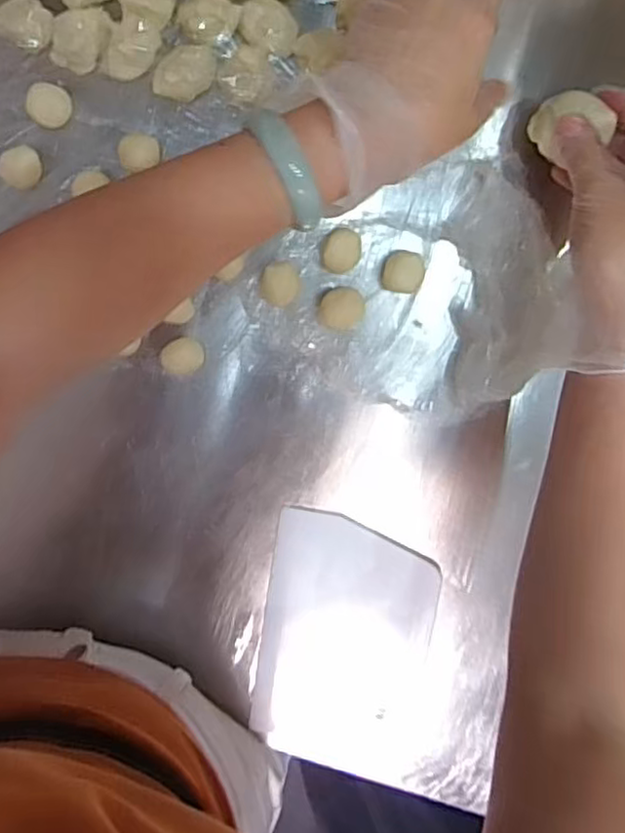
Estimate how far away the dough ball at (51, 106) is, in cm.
44.2
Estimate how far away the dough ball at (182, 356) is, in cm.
46.7
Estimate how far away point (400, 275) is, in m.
0.44
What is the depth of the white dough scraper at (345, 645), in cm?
51.3
